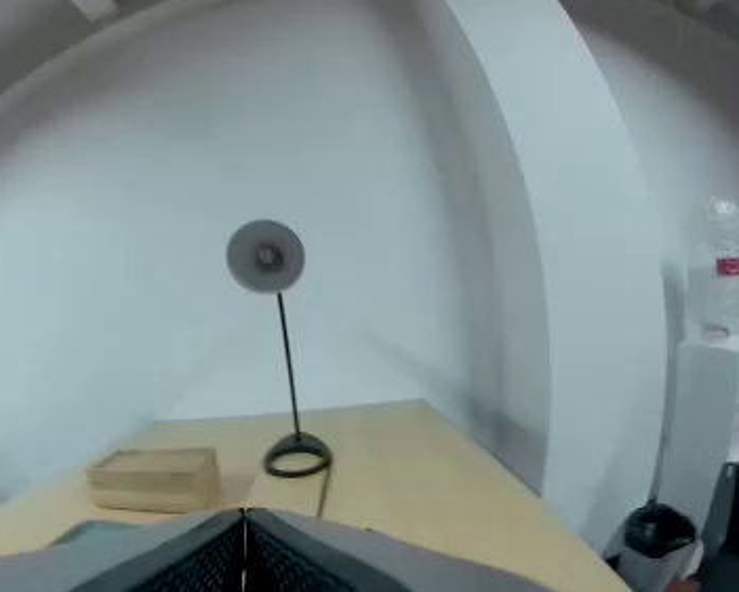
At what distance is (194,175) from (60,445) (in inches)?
51.28

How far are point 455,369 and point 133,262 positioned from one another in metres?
1.264

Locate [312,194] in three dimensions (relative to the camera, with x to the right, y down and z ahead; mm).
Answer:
(-191, -371, 1155)

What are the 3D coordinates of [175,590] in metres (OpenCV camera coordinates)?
(-0.039, 0.068, 0.044)

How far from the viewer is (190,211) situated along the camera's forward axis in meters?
1.069

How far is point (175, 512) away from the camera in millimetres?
360

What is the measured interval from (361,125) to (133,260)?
3.378ft

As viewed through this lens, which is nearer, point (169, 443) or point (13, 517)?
point (13, 517)

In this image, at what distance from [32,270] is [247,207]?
1043 millimetres

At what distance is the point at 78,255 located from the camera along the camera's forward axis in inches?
37.57

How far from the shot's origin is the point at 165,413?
92.8 cm

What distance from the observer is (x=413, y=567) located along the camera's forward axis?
6.1 cm

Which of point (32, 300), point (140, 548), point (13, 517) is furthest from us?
point (32, 300)

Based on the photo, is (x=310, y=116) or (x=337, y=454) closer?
(x=337, y=454)

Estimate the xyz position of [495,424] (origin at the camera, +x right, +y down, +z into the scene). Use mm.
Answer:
(483, 444, 1145)

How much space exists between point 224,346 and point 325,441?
21.09 inches

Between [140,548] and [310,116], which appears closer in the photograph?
[140,548]

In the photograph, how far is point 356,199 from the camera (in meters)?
1.181

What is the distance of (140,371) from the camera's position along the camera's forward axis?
0.936 metres

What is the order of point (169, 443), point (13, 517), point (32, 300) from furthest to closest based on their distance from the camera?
point (32, 300) > point (169, 443) > point (13, 517)

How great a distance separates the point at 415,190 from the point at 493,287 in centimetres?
44.1

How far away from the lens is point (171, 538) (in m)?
0.057

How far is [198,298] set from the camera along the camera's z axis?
1025 millimetres
